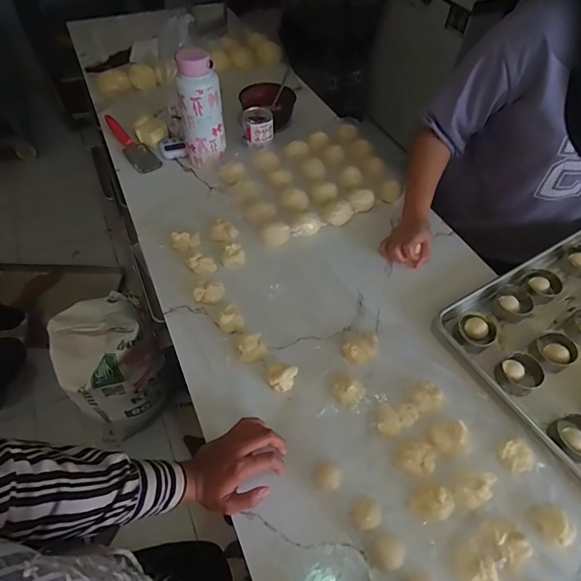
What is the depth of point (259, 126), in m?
0.947
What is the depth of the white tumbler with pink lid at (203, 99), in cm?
85.3
